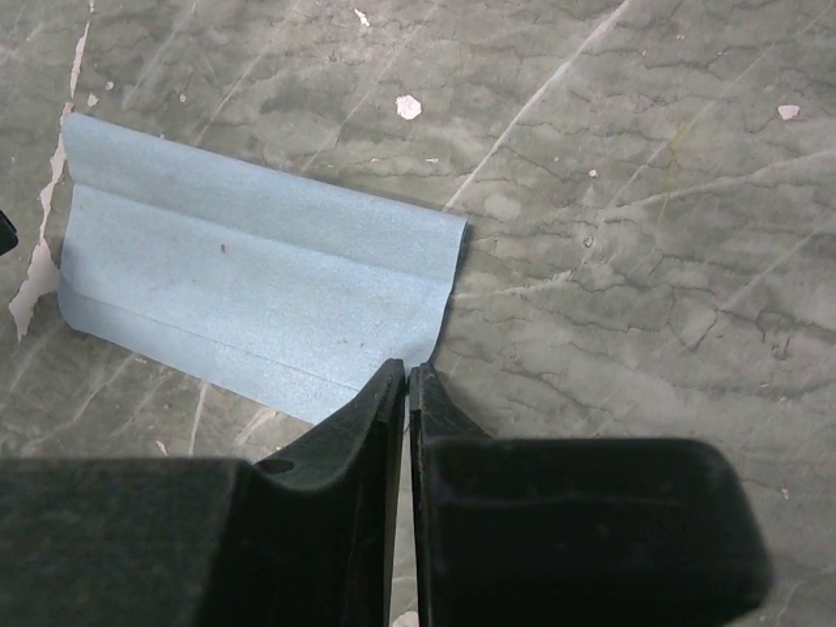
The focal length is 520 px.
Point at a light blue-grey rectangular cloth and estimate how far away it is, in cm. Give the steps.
Position in the image: (271, 284)
Edge pixels: (210, 381), (267, 169)
Span in pixels = √((267 − 210)² + (381 − 169)²) = 220 px
Physical span ≈ 7.2 cm
Distance from the camera = focal length × physical span / span in pixels = 520 × 7.2 / 220 = 17.0 cm
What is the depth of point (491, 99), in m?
0.14
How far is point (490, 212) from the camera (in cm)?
14.5
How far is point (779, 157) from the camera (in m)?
0.13
